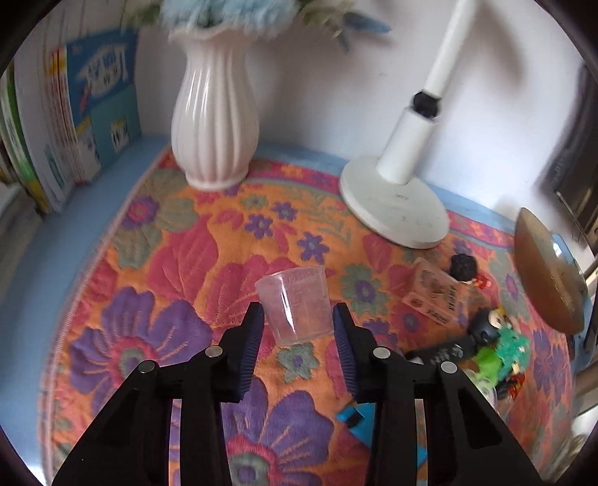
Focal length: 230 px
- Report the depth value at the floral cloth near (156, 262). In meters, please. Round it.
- About 0.16 m.
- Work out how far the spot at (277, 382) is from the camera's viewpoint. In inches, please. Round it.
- About 5 in.
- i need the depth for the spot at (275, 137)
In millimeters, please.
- About 323 mm.
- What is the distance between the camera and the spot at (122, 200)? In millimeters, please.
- About 207 mm.
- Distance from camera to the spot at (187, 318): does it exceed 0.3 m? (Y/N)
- N.
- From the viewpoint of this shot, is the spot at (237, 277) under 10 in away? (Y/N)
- Y.
